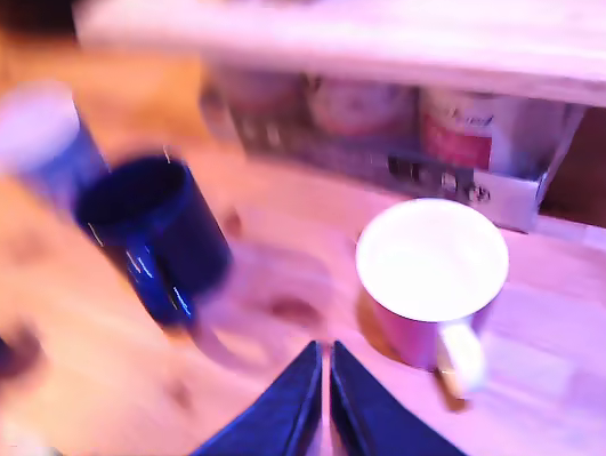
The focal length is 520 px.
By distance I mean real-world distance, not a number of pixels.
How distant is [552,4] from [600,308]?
0.204m

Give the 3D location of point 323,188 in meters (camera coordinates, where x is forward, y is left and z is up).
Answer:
(0.463, -0.018, 0.036)

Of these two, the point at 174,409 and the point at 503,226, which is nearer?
the point at 174,409

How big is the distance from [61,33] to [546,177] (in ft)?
2.099

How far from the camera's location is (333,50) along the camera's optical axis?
351 mm

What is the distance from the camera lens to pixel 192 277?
0.391 meters

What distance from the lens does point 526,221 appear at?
1.278 ft

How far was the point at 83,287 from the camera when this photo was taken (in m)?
0.444

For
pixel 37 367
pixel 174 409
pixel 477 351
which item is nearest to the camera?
pixel 477 351

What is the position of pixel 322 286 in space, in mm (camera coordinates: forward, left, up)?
(399, -15, -45)

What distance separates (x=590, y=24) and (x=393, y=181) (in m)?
0.174

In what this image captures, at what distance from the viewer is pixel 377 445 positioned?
0.081 m

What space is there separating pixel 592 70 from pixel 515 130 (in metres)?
0.062

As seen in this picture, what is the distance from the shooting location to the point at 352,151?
433 millimetres

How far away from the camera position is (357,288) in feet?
1.286

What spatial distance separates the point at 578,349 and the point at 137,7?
0.428 metres

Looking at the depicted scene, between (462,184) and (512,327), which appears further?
(462,184)

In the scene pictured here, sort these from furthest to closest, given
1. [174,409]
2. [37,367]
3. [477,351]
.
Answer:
[37,367]
[174,409]
[477,351]

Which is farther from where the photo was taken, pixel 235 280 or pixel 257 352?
pixel 235 280

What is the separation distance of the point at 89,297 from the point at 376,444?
402 mm

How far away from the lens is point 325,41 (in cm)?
36.0

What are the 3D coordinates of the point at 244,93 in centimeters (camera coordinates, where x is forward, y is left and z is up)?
(45.2, 5.0, 11.6)

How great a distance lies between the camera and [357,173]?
0.449 metres
